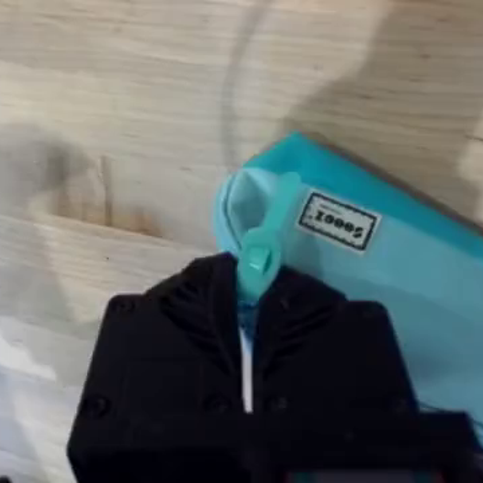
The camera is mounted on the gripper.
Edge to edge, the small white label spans 1.7 centimetres.
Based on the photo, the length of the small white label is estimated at 3.1 centimetres.
